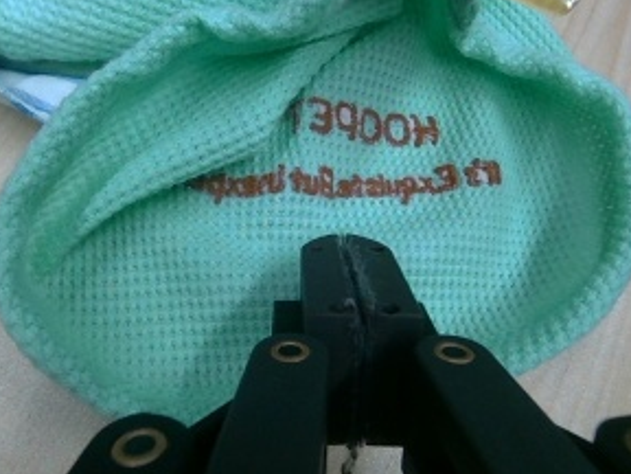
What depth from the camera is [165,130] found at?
0.309 ft

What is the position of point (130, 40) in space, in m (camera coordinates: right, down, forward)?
(-0.038, -0.040, 0.096)

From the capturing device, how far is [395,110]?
11.1 cm

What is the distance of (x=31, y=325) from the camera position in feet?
0.267

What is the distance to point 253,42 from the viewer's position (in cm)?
9.9

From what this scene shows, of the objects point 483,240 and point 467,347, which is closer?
point 467,347

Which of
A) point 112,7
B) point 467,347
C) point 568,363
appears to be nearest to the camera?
point 467,347

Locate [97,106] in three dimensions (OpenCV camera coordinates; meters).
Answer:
(-0.041, -0.024, 0.088)

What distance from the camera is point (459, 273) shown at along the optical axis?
100 millimetres

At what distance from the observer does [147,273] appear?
0.090 metres

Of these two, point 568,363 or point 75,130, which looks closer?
point 75,130

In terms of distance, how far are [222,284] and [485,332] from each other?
0.178ft

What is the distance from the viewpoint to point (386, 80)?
0.372ft

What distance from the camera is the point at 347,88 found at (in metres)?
0.110

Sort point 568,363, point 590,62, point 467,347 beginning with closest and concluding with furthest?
point 467,347, point 568,363, point 590,62

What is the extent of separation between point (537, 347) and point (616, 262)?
3.3 centimetres

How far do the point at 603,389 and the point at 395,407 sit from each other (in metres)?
0.073

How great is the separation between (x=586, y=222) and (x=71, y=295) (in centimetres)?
10.9

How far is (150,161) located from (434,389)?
66 millimetres

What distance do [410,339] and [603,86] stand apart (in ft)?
0.239

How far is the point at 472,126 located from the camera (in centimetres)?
11.3

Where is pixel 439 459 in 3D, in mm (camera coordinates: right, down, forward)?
(17, 30, 65)
